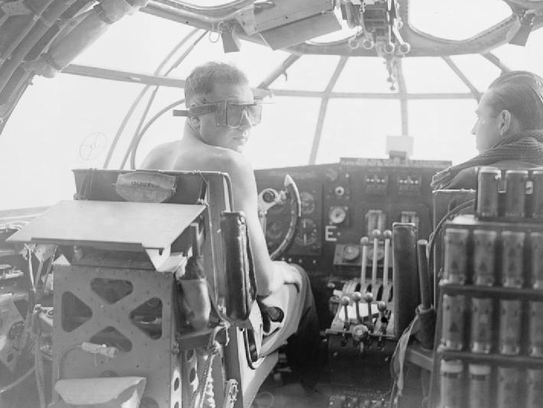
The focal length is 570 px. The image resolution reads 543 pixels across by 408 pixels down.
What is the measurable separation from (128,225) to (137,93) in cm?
396

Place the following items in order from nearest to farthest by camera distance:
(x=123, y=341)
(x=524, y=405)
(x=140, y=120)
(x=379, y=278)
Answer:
(x=524, y=405) → (x=123, y=341) → (x=379, y=278) → (x=140, y=120)

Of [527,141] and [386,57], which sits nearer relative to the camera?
[527,141]

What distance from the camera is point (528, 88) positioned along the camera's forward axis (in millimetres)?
1721

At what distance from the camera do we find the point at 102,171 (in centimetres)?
176

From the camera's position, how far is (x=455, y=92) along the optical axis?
5614 millimetres

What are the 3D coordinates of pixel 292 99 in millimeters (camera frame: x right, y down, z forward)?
(218, -1101, 6010)

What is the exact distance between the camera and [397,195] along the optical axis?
3.32m

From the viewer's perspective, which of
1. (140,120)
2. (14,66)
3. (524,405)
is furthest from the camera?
(140,120)

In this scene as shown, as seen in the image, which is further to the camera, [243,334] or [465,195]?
[243,334]

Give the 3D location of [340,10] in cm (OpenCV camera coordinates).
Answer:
(44, -122, 358)

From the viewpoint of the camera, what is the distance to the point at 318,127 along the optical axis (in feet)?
20.4

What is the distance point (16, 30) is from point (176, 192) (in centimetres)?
116

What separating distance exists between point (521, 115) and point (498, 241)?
57 centimetres

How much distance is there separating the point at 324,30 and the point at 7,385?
9.10 ft

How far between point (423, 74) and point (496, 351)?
15.5 feet

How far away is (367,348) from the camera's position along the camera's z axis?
2525 mm

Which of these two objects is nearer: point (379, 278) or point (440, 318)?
point (440, 318)

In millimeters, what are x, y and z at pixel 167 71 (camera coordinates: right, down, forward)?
(-945, -1206, 5199)

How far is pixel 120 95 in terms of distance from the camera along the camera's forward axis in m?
5.14

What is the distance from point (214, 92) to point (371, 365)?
1389mm

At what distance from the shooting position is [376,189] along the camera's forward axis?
3325mm

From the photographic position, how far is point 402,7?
4.05 m
